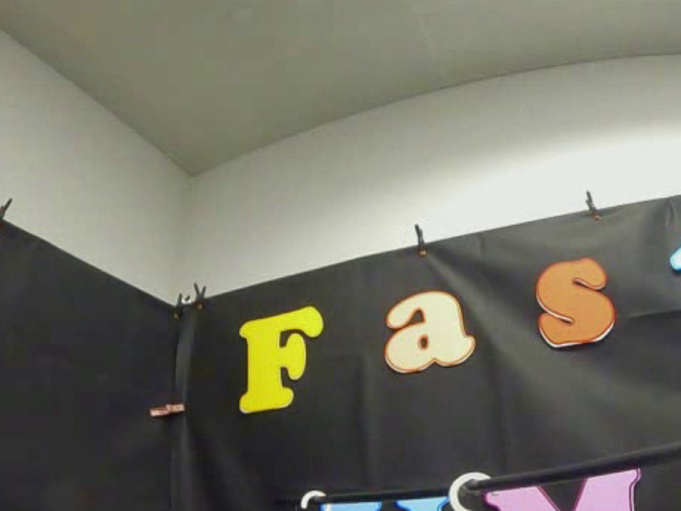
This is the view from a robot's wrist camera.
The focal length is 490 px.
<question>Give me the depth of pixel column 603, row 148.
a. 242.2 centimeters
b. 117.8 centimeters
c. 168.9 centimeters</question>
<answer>c. 168.9 centimeters</answer>
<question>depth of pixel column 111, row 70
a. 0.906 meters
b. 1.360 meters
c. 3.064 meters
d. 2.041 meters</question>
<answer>d. 2.041 meters</answer>
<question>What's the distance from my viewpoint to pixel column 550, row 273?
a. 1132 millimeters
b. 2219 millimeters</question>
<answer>a. 1132 millimeters</answer>
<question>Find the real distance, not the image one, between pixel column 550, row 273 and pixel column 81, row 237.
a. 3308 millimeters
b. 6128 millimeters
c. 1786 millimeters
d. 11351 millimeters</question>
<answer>c. 1786 millimeters</answer>
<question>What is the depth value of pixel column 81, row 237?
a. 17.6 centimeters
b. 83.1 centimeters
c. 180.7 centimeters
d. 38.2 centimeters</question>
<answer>c. 180.7 centimeters</answer>
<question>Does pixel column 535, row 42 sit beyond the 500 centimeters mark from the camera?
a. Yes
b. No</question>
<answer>b. No</answer>
